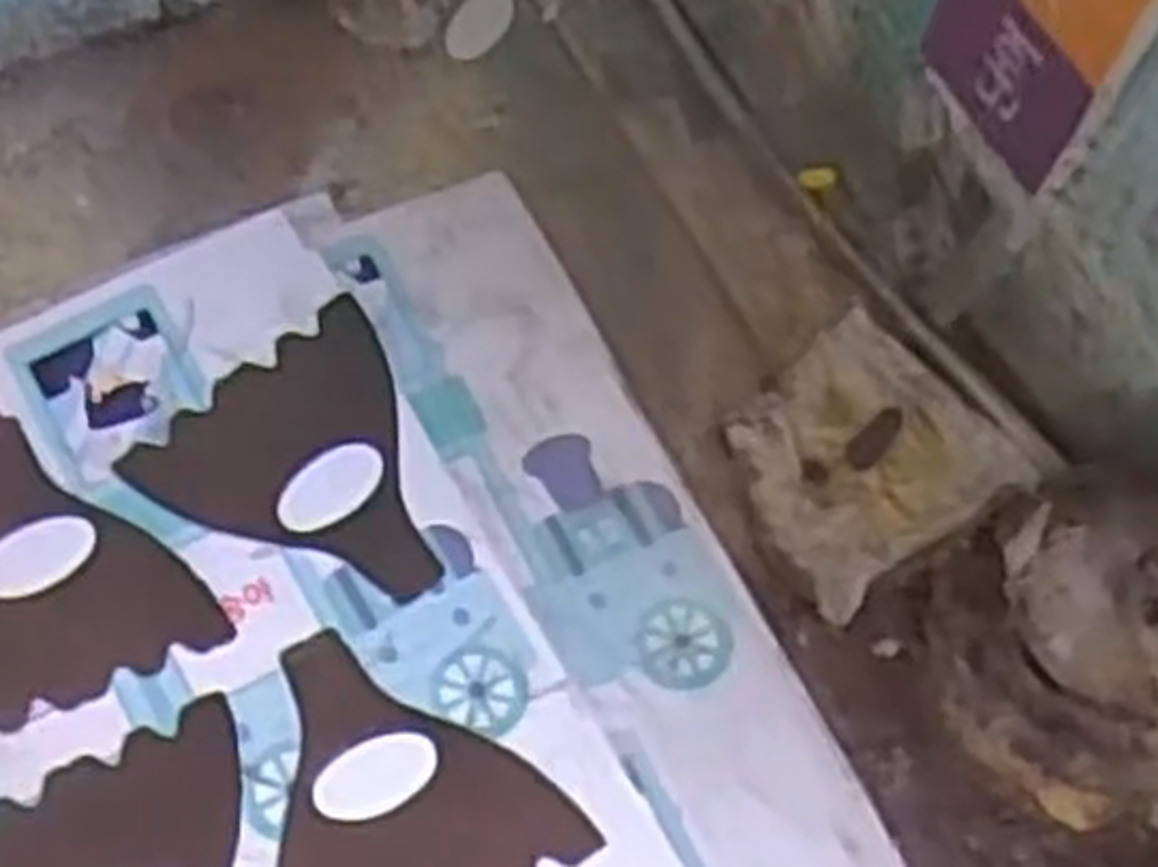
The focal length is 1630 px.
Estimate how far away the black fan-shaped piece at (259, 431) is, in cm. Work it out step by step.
Opposite edges: (127, 484), (364, 311)
True size ≈ 12.2 cm
Size in pixels = √((364 − 127)² + (484 − 311)²) = 293 px
Distance from the camera = focal length × true size ÷ size in pixels = 1630 × 12.2 ÷ 293 = 67.9 cm
